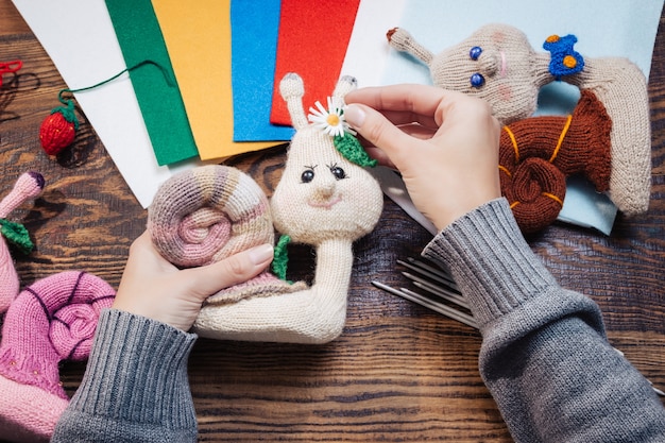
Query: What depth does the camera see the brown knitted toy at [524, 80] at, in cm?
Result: 72.5
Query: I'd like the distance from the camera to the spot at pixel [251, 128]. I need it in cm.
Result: 76.2
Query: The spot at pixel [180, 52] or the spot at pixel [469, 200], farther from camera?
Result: spot at pixel [180, 52]
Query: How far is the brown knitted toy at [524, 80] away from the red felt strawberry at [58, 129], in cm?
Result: 39.3
